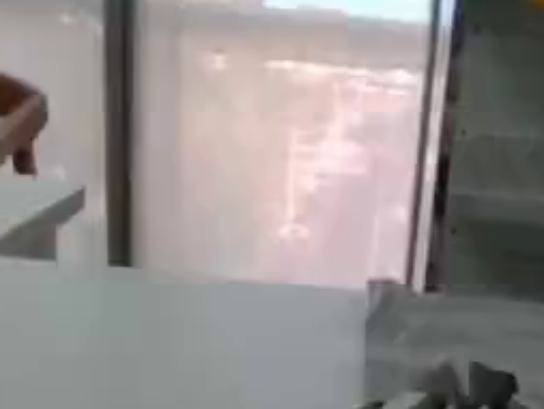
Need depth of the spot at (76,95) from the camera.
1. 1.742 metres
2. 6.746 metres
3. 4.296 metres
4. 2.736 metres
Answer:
1
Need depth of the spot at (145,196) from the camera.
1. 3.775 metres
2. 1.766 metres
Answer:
2
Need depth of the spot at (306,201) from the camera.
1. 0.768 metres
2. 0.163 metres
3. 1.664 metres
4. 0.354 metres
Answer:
3
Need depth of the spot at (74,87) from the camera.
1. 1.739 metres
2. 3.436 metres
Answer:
1
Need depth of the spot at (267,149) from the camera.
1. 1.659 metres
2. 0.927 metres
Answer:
1
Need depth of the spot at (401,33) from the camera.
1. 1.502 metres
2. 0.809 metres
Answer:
1
